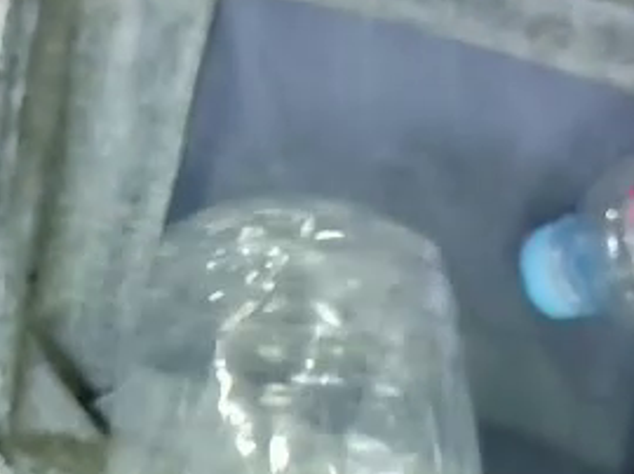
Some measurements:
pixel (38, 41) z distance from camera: 266 mm.
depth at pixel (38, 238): 300 mm.
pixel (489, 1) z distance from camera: 281 mm.
